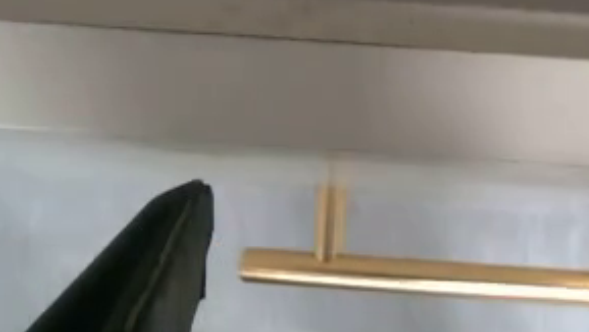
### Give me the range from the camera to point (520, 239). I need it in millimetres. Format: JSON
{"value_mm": 594}

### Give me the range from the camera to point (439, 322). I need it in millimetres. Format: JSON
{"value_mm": 619}

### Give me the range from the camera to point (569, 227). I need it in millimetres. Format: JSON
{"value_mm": 591}

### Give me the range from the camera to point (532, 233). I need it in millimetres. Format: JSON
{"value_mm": 593}

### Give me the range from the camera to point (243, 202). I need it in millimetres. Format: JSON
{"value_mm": 659}

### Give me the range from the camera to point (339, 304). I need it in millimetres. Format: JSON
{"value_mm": 641}

